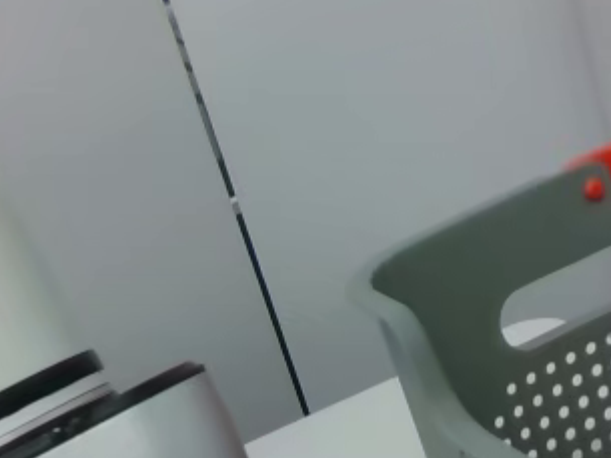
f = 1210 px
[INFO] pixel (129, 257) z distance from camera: 34.3 inches.
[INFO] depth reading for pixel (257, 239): 35.1 inches.
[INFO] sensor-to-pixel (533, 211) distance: 19.4 inches.
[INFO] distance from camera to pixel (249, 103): 34.2 inches.
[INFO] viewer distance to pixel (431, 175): 35.4 inches.
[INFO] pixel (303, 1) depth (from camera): 33.8 inches.
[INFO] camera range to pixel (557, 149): 35.6 inches.
